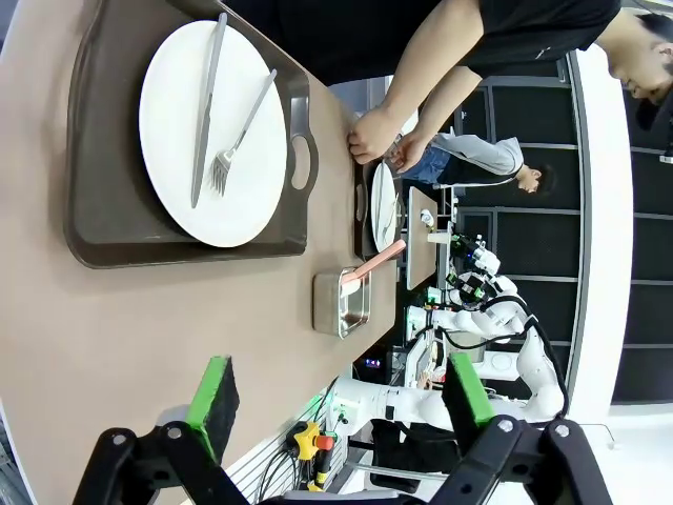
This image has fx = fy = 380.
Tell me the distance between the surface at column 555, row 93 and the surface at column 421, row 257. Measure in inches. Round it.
133 in
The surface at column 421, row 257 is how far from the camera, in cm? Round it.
240 cm
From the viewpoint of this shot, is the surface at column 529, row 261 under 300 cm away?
No
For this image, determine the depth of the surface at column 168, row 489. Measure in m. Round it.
0.33 m
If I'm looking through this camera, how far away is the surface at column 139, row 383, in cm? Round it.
32 cm
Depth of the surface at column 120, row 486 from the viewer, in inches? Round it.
3 in
